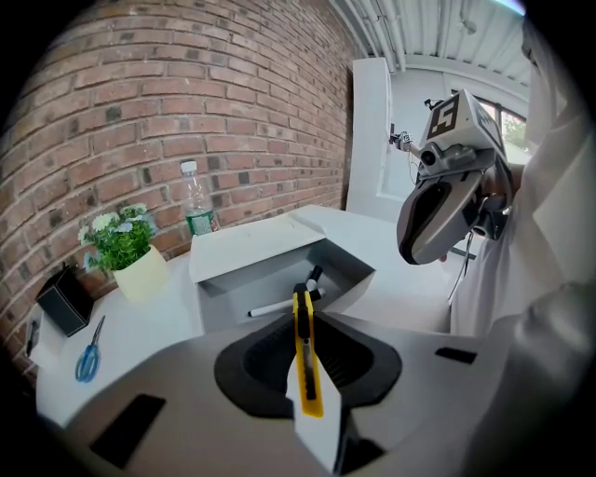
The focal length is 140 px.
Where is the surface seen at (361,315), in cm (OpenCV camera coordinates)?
(9.4, 11.6, 19.3)

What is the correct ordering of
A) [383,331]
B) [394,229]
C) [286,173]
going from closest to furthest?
[383,331] < [394,229] < [286,173]

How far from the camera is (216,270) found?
178 millimetres

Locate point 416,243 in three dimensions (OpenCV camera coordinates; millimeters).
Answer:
(97, 2, 99)

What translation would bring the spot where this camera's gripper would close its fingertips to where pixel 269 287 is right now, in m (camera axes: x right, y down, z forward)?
(-0.063, 0.028, 0.126)

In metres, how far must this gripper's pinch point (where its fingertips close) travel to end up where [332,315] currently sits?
0.020

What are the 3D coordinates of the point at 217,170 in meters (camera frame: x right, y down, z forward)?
(-0.256, -0.217, 0.367)

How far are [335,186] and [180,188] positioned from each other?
39.85 inches

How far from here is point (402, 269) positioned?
0.281 meters

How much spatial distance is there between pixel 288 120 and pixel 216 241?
0.600 m

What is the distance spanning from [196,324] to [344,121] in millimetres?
1377

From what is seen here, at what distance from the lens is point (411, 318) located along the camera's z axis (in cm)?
17.7

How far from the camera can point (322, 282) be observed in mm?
248

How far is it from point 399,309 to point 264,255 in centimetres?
24.0

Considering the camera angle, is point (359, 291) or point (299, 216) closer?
point (359, 291)

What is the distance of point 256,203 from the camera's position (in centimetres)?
52.7

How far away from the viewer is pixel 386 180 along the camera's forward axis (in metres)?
1.672

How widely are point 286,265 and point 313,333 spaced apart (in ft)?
0.600

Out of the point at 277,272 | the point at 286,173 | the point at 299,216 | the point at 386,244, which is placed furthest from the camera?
the point at 286,173

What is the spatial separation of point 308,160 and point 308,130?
0.160 metres

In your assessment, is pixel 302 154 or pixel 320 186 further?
pixel 320 186

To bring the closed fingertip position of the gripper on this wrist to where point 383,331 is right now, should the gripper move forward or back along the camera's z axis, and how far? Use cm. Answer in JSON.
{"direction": "back", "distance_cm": 4.7}

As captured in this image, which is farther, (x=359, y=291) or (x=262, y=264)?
(x=262, y=264)

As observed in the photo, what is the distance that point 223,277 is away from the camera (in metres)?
0.200

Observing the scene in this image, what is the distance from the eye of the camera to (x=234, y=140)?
37.2 cm

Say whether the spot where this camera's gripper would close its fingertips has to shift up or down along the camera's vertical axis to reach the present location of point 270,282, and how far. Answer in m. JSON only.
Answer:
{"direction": "down", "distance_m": 0.023}

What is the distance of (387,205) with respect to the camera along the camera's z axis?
100.5 cm
